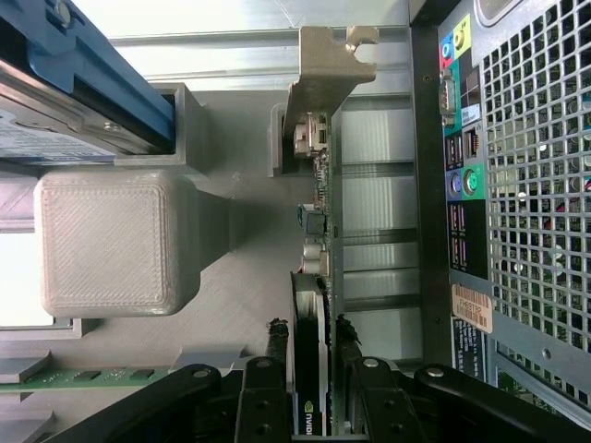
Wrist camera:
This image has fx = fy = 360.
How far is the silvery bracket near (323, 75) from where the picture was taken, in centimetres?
8.8 centimetres from the camera.
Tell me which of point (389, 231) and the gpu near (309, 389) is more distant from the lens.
point (389, 231)
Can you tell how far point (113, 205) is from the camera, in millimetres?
I'd say 67 millimetres.
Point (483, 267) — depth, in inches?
Maybe 6.6 inches.
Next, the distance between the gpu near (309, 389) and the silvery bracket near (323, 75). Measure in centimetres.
It's about 10.9 centimetres.
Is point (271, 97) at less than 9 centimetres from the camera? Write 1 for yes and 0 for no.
0
